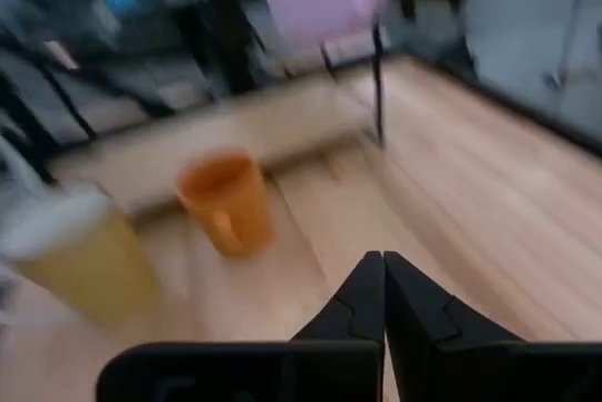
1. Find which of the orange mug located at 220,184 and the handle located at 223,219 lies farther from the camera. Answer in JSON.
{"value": "orange mug"}
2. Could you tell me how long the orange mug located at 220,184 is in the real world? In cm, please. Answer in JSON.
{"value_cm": 11.7}
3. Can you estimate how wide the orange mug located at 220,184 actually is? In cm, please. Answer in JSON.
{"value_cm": 7.3}
